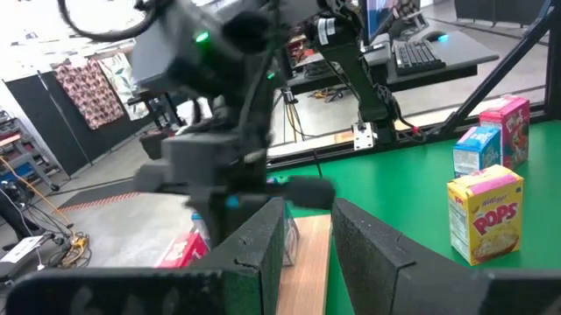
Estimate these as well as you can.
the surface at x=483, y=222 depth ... 0.36 m
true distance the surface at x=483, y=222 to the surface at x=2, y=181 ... 3.99 m
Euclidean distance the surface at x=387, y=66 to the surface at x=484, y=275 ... 1.17 m
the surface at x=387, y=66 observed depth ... 1.08 m
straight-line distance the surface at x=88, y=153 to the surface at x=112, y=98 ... 1.07 m
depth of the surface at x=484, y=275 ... 0.04 m
